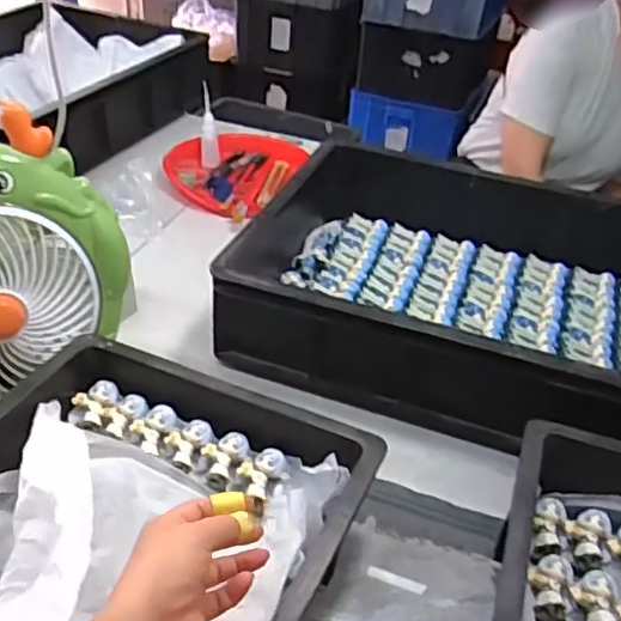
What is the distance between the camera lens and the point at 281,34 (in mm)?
2314

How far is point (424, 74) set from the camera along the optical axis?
208.2 centimetres

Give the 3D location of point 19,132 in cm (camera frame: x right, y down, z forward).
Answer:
(-23.2, -13.7, 54.9)

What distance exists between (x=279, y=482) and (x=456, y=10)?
1.701 m

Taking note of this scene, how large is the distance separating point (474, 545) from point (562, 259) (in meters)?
0.455

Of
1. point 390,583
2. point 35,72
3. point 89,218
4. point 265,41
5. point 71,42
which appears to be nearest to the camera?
point 390,583

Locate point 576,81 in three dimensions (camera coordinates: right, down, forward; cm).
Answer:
(42.0, -35.0, 117.0)

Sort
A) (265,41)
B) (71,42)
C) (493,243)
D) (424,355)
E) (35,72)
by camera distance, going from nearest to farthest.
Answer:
(424,355) → (493,243) → (35,72) → (71,42) → (265,41)

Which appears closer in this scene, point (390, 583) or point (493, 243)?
point (390, 583)

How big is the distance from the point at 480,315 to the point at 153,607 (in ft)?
1.949

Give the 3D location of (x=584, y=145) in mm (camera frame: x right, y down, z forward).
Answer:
(463, -267, 1228)

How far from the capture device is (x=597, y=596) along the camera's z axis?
0.498 m

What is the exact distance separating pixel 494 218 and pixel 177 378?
50.7 cm

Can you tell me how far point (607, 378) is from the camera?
59.5 cm

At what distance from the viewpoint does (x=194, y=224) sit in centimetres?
100.0

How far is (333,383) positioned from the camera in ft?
2.346

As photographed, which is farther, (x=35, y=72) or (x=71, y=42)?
(x=71, y=42)

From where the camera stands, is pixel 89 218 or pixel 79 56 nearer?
pixel 89 218

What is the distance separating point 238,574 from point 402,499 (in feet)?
0.808

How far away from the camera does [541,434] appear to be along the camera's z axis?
0.559 metres

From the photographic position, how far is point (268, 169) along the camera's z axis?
3.719 feet

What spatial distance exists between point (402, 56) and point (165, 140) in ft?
3.762

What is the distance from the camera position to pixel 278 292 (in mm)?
693
